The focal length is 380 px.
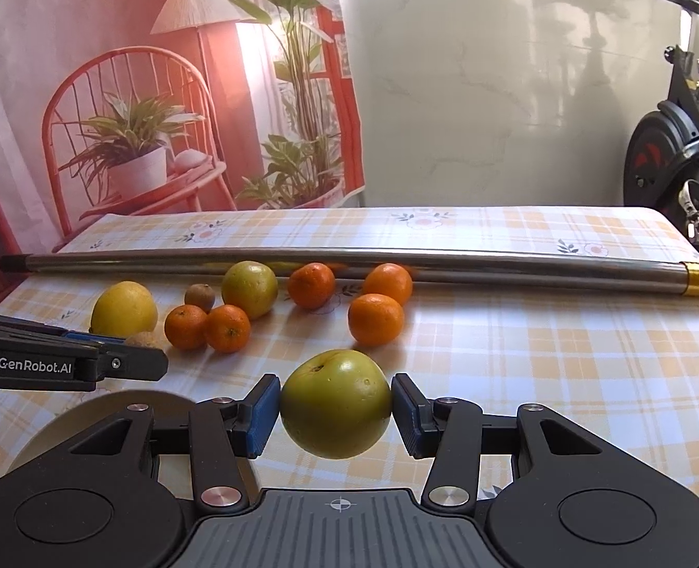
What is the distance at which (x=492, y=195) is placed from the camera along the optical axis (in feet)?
4.427

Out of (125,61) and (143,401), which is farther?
(125,61)

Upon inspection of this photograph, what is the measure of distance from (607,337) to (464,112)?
117.3cm

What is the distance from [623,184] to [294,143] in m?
1.100

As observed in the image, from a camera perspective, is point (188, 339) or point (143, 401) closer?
point (143, 401)

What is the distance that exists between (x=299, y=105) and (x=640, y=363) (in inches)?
40.09

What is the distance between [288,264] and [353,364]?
0.724 feet

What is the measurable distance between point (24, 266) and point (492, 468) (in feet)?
2.251

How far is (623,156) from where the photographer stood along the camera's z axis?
111.5 centimetres

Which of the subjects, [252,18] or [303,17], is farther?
[303,17]

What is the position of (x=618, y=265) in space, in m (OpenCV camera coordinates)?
(0.224, -0.017, 0.266)

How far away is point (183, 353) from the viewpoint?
11.37 inches

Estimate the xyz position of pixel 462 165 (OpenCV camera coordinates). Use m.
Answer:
(0.408, -0.429, 1.313)

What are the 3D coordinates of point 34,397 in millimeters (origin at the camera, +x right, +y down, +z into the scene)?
(-287, 103, 255)

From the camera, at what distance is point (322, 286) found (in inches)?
11.74

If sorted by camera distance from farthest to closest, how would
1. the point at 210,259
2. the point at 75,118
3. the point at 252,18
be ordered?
1. the point at 252,18
2. the point at 75,118
3. the point at 210,259

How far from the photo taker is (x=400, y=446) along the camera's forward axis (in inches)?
8.03

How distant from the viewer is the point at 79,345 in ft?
0.499

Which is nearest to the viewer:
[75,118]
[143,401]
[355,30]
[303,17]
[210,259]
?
[143,401]

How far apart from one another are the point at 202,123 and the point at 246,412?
2.882 feet

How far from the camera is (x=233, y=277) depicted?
297mm

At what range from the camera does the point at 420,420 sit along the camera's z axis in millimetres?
98

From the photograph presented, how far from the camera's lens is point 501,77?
3.639 feet
